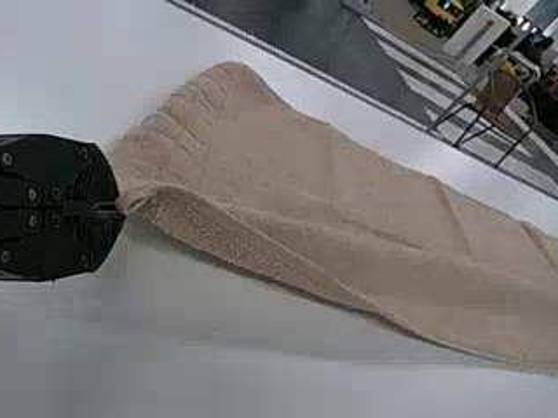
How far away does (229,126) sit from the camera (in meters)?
0.38

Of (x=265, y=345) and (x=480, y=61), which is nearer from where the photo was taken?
(x=265, y=345)

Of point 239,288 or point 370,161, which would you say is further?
point 370,161

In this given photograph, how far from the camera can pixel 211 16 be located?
280.5cm

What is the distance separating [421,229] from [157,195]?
1.006ft

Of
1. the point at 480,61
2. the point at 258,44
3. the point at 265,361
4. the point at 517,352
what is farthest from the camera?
the point at 480,61

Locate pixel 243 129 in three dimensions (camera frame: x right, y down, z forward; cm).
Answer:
(-3.8, -8.2, 39.0)

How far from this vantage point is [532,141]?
6.34 meters

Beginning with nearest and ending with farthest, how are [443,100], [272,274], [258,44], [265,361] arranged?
[265,361]
[272,274]
[258,44]
[443,100]

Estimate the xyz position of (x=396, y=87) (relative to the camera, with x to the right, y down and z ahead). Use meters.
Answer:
(1.274, -1.325, 4.226)

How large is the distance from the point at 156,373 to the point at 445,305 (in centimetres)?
29.1

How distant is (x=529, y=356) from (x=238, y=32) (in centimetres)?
294.8

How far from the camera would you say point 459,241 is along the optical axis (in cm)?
46.9

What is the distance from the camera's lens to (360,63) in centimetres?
412.4

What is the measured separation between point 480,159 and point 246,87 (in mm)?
4163

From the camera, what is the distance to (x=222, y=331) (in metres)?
0.25

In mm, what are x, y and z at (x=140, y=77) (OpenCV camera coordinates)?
(-139, -132, 367)

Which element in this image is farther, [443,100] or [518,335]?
[443,100]

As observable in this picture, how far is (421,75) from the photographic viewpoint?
17.252 ft

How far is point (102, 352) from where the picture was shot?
0.664ft

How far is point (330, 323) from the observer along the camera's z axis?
0.30m

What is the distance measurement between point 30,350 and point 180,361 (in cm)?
8.2

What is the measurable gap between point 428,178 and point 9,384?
520 millimetres
